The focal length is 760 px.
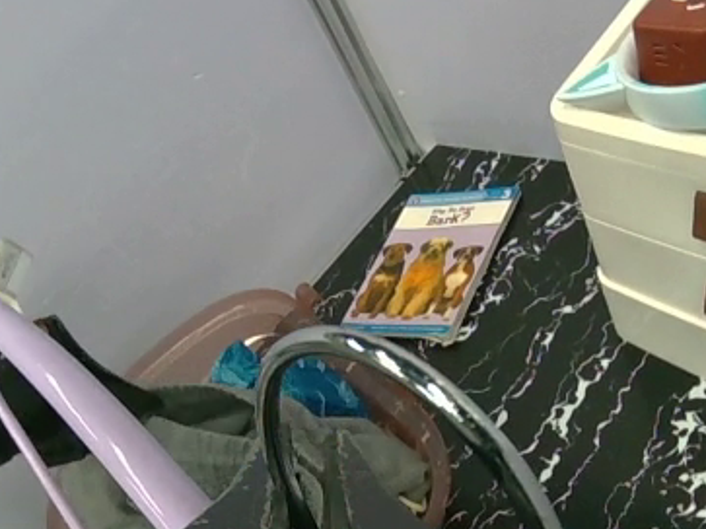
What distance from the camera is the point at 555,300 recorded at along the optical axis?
78.5cm

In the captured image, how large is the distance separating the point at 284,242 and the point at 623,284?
486 millimetres

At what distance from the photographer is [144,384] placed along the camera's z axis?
825 mm

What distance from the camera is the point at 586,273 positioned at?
0.79 meters

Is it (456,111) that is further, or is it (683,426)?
(456,111)

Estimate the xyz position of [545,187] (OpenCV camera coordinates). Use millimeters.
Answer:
(224, -88, 915)

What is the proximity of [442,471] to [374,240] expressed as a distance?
1.482 feet

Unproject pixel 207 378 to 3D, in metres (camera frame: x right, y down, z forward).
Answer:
(-0.165, 0.129, 0.848)

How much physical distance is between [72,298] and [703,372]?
25.15 inches

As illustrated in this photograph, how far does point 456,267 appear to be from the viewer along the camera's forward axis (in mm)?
868

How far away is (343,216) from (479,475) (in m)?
0.49

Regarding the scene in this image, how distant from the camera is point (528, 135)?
93.9 cm

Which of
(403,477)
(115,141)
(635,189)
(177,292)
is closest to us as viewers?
(635,189)

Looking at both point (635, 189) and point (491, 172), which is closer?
point (635, 189)

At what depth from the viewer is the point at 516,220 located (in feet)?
2.94

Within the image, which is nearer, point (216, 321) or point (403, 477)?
point (403, 477)

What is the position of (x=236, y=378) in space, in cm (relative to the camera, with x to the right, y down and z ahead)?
(-10.5, 10.2, 67.3)

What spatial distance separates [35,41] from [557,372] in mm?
600

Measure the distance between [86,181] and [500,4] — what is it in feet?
1.55

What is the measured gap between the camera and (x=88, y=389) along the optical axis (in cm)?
16.6

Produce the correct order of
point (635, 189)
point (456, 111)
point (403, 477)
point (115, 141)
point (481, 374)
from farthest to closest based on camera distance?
point (456, 111), point (115, 141), point (481, 374), point (403, 477), point (635, 189)

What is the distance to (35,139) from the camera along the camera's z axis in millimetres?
779

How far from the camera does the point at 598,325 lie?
738 millimetres
